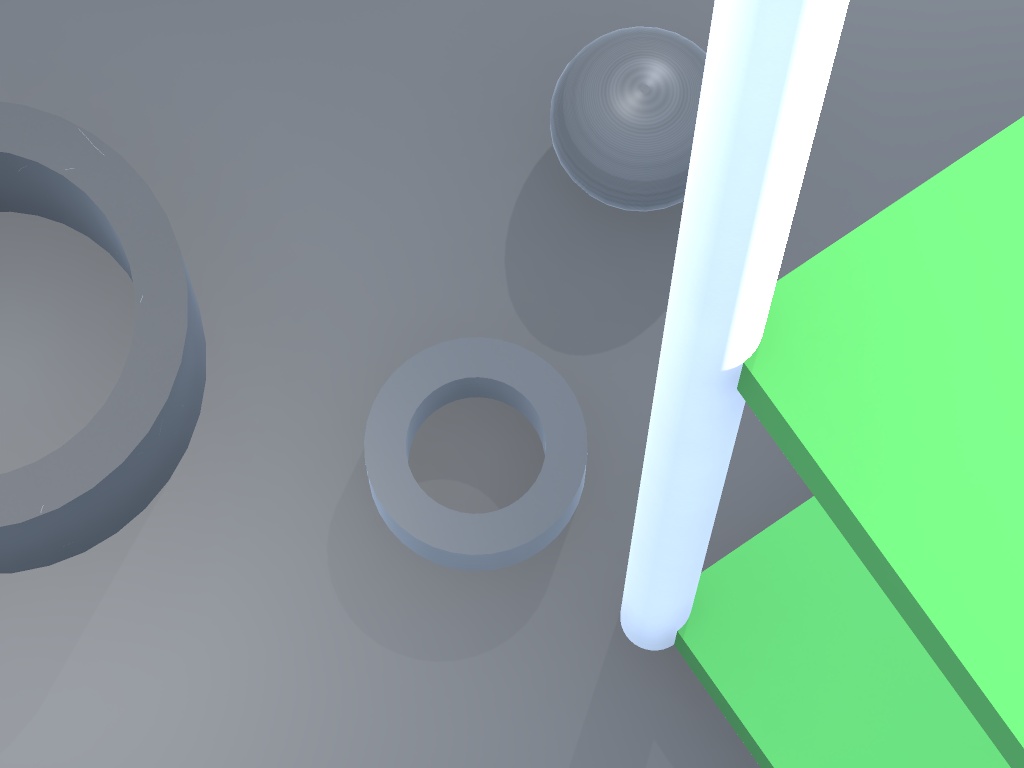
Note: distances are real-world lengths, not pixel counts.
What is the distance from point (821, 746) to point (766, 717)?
1.4 centimetres

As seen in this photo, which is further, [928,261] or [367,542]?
[367,542]

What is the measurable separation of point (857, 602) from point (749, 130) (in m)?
0.364

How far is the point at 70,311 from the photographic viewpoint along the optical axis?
2.737ft

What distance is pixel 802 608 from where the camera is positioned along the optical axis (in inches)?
31.45

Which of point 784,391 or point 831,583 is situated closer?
point 784,391

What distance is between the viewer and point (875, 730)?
792 mm

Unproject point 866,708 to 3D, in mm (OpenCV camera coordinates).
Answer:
(79, 73, 793)

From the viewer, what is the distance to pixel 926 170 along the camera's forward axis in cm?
84.3

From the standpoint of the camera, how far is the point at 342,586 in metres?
0.818

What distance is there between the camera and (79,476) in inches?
30.52

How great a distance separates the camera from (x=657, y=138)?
2.634 ft

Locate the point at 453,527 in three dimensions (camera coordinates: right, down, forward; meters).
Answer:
(-0.013, 0.032, 0.802)

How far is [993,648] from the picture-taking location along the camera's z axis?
1.814 feet

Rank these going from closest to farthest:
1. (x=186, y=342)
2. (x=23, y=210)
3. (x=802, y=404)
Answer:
(x=802, y=404) < (x=186, y=342) < (x=23, y=210)

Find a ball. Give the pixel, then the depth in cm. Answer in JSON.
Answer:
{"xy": [629, 117], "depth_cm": 80.2}

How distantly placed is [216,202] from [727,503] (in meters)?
0.141
